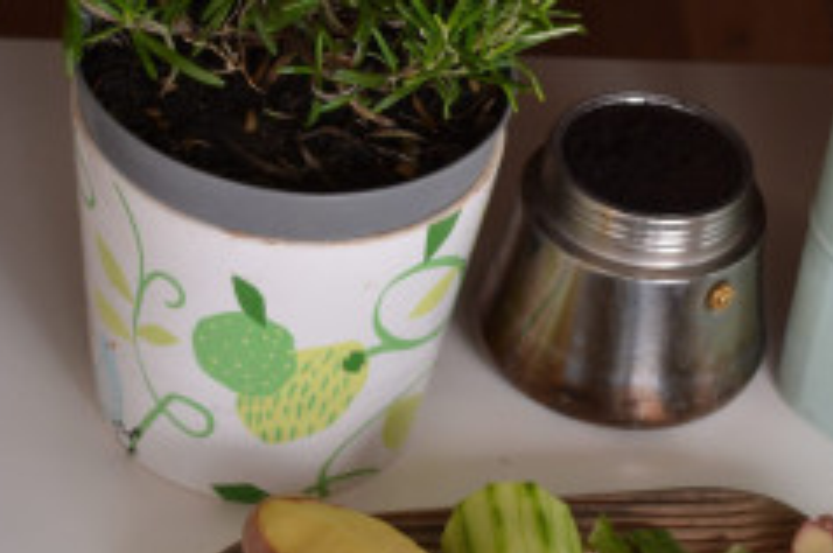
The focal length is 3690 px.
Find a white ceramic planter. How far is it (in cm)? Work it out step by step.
Location: (264, 313)
Endpoints: (89, 295), (446, 330)
Apparent size = √((446 - 89)² + (330 - 295)²) = 359 px
Physical size ≈ 12.1 cm
Depth = focal length · physical size / apparent size = 3690 · 12.1 / 359 = 124.4 cm
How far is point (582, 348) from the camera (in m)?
1.35
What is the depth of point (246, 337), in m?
1.24
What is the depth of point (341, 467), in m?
1.31
